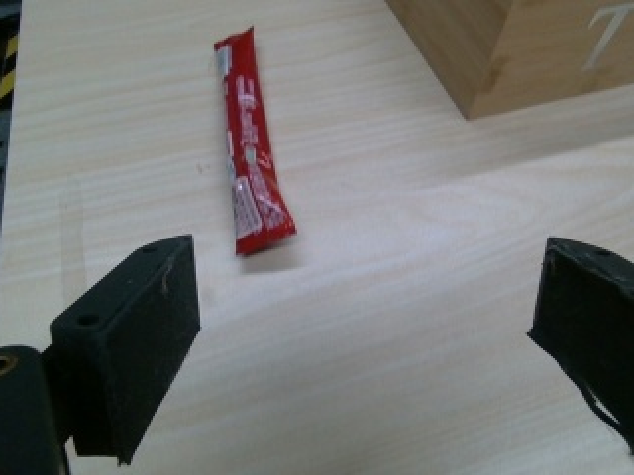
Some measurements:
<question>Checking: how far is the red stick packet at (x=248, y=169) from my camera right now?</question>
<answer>19.5 centimetres</answer>
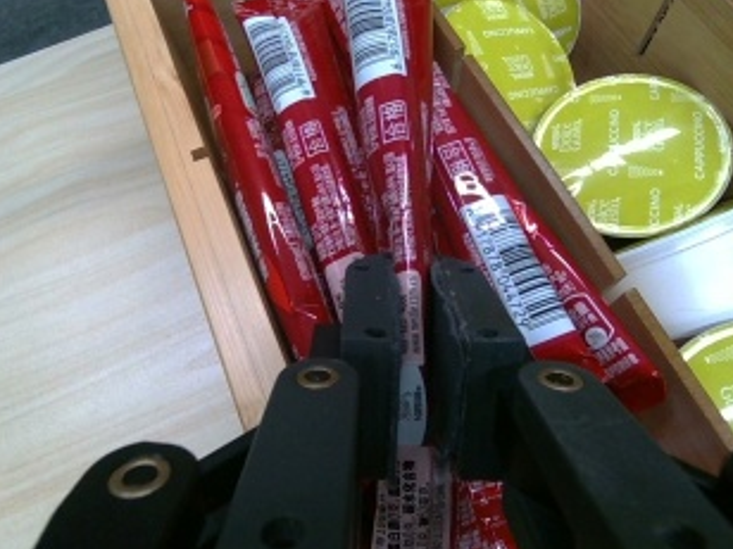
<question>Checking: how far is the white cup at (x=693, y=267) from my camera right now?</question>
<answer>12.7 centimetres</answer>
